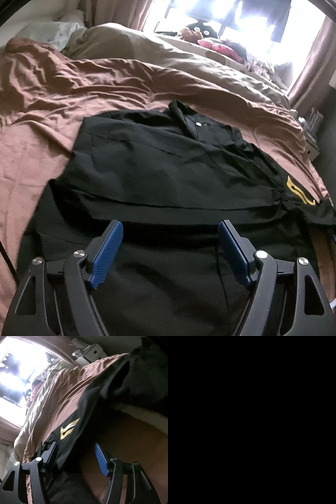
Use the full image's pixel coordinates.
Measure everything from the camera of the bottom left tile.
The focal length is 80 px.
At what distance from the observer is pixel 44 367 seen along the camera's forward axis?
1.253 m

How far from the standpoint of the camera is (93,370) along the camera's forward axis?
1.190 ft

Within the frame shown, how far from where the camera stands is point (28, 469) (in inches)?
2.10

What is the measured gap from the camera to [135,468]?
56mm

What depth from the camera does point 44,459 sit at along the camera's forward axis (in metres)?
0.072

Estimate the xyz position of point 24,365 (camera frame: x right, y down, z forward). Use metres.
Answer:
(-1.242, -1.241, 1.133)

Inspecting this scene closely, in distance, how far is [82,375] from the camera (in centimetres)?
43.7

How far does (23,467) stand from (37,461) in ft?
0.059

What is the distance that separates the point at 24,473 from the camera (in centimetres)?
4.9

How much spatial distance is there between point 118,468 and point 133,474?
0.64 inches

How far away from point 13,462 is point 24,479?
1310 mm

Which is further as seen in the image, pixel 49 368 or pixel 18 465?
pixel 49 368

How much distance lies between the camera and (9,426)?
1.025 meters

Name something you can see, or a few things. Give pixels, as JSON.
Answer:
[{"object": "emblem", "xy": [69, 429]}]

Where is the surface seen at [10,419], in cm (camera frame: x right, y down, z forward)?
(-127.5, -3.5, 99.1)

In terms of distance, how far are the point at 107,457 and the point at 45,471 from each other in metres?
0.064

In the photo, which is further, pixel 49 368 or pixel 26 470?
pixel 49 368
